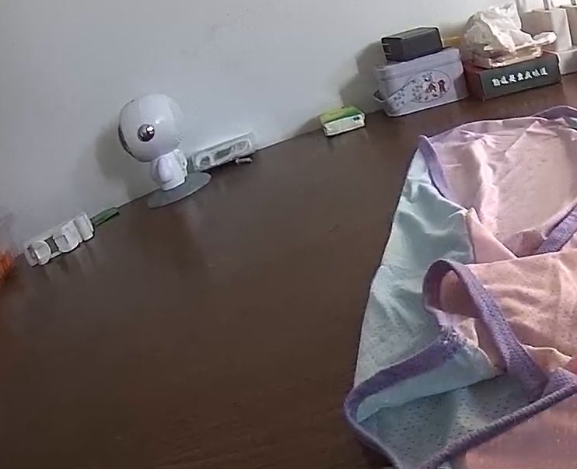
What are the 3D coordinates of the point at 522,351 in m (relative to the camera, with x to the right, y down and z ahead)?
(0.100, 0.049, 0.231)

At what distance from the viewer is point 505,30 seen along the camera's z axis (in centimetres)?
65.2

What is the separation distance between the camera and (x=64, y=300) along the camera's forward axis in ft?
1.797

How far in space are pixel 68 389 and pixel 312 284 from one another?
0.624 ft

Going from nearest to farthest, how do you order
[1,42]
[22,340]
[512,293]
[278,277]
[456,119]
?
[512,293]
[278,277]
[22,340]
[456,119]
[1,42]

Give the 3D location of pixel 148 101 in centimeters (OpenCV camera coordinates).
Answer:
(-17.5, -16.5, 68.7)

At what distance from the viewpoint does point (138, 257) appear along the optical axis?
1.884ft

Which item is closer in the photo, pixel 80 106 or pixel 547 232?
pixel 547 232

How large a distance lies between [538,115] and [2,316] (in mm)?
607

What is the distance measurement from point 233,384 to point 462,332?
0.438 ft

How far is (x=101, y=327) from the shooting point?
1.499 ft

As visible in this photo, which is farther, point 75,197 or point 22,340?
point 75,197

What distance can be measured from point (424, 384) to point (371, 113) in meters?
0.578

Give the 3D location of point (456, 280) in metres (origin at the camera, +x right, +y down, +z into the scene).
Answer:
(0.084, 0.022, 0.282)

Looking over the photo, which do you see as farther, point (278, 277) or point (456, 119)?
point (456, 119)

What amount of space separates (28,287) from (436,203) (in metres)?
0.486

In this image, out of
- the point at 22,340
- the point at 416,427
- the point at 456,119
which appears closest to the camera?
the point at 416,427

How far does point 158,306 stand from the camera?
449 mm

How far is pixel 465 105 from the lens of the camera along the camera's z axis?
0.666 m

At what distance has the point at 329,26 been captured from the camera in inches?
29.25

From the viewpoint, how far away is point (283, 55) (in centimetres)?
75.7

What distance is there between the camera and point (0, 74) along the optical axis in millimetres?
748

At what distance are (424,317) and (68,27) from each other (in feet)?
2.211
